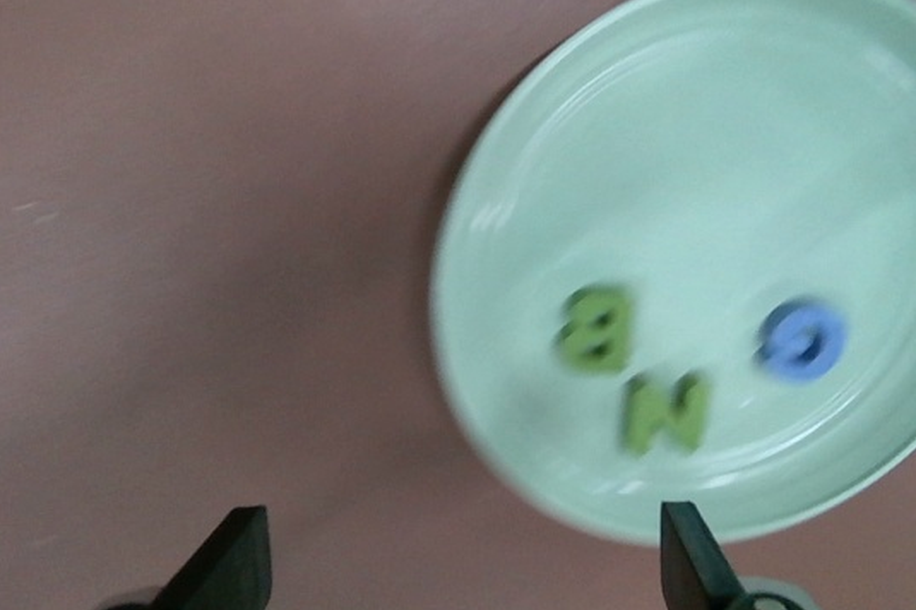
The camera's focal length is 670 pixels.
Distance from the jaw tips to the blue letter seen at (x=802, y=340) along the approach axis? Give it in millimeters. Around 82 millimeters forward.
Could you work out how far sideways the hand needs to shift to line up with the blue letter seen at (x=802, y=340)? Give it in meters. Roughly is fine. 0.12 meters to the right to line up with the blue letter seen at (x=802, y=340).
